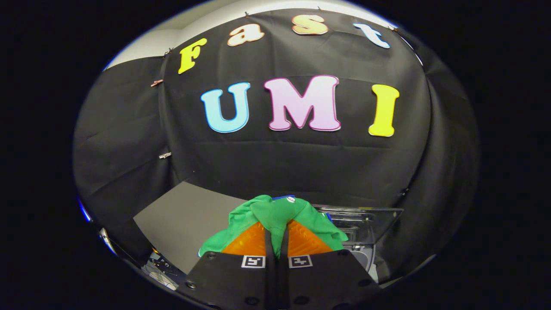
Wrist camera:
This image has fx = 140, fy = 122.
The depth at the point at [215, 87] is 62.2 cm.
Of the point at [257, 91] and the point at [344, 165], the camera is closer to the point at [257, 91].
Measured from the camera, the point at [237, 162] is 85.1 cm away.
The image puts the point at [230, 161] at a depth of 85.6 cm.
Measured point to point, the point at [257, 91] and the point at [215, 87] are 26.1 cm apart.
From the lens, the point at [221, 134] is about 77.1 cm away.
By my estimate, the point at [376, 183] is 71.3 cm from the camera.
